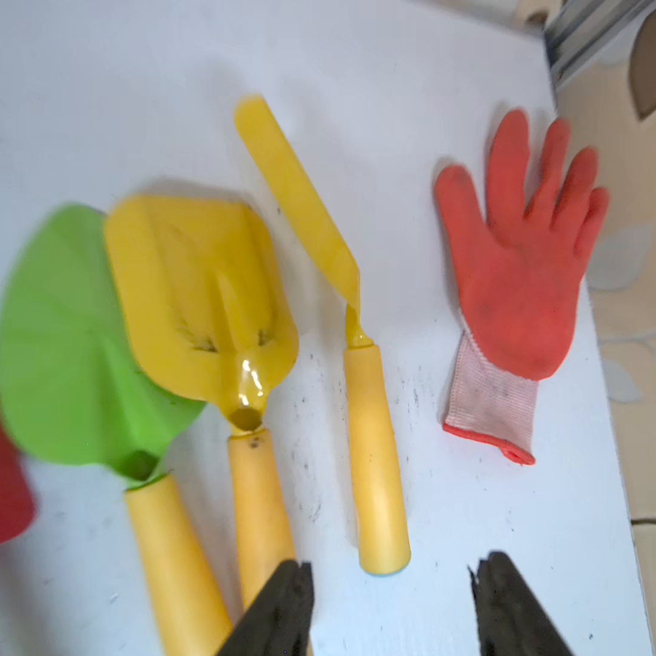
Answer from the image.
whats the distance gripper tips -> the yellow shovel at (383, 537)
Answer:
97 mm
